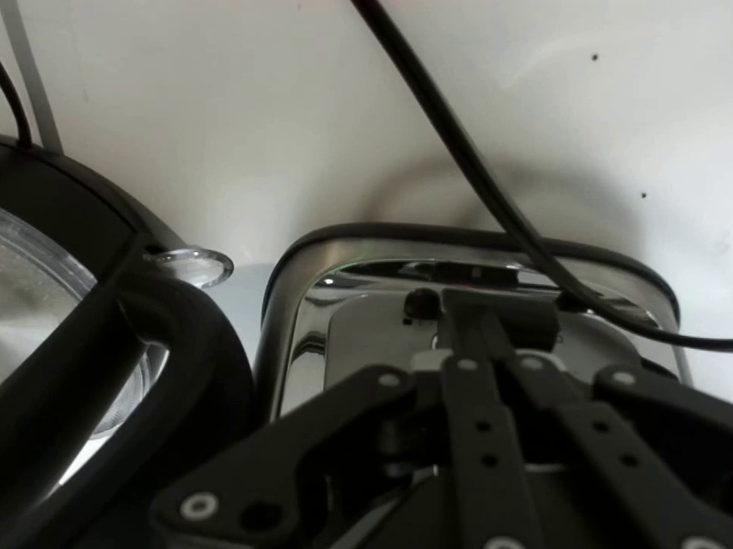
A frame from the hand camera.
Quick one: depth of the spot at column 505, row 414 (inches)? It's 4.0 inches away.
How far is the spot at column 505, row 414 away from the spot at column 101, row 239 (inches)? Somewhere around 7.3 inches.
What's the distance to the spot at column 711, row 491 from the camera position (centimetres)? About 10.4 centimetres from the camera.
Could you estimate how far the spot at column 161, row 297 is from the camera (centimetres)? 20.0 centimetres from the camera.
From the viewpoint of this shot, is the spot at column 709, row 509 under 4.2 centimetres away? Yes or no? no
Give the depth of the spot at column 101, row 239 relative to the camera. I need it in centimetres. The spot at column 101, row 239 sits about 22.5 centimetres away.
